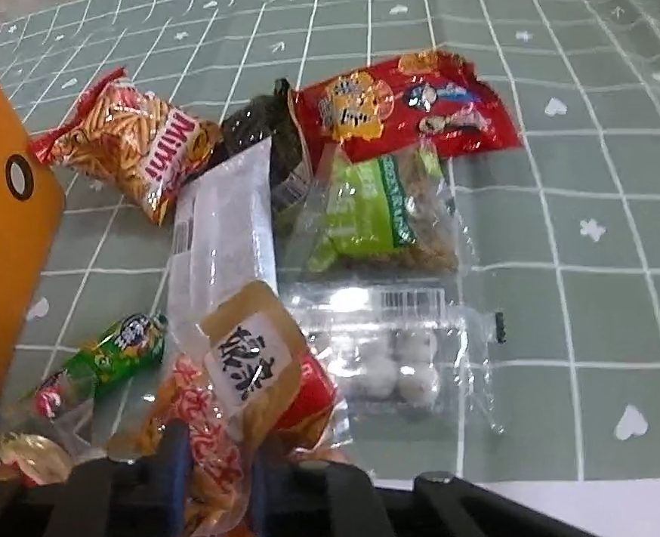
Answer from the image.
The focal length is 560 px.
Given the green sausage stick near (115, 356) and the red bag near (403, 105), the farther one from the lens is the red bag.
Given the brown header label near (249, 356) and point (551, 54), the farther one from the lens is point (551, 54).
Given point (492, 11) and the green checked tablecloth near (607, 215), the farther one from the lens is point (492, 11).
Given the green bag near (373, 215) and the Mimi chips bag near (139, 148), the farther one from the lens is the Mimi chips bag.
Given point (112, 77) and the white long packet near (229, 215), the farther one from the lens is point (112, 77).
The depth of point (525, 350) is 22 centimeters.
